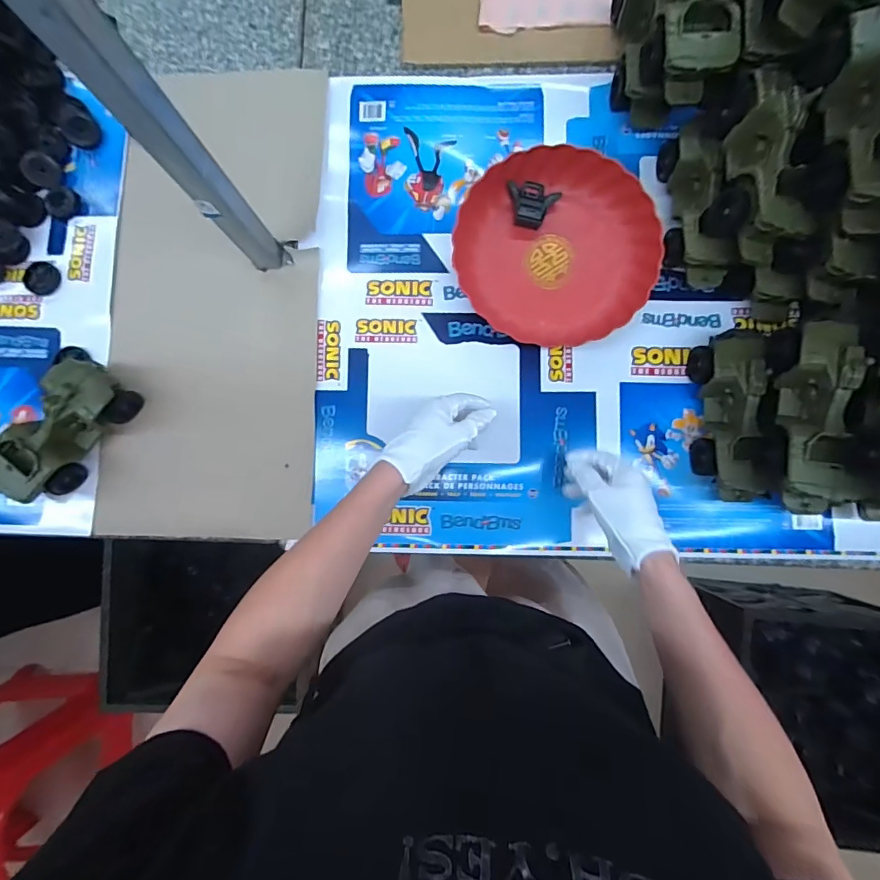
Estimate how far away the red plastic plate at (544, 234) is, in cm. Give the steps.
Opposite edges: (452, 246), (664, 246)
Physical size: about 26.4 cm
Apparent size = 664 - 452 = 212 px
Focal length: about 470 px
Depth = focal length * physical size / apparent size = 470 * 26.4 / 212 = 58.5 cm
